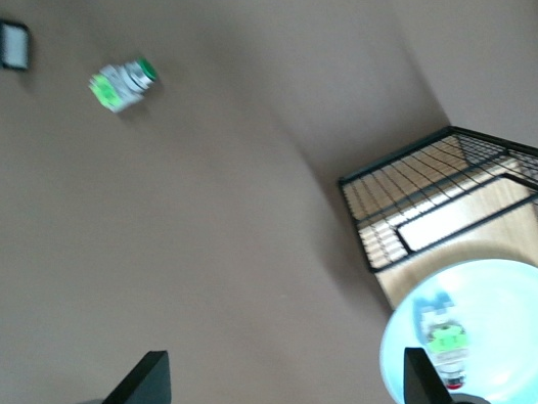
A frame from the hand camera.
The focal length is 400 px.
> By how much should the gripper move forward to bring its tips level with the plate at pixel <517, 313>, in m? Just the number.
0.207
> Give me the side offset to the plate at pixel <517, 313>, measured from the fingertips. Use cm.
right: 20.3
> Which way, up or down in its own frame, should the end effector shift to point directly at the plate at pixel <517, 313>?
down
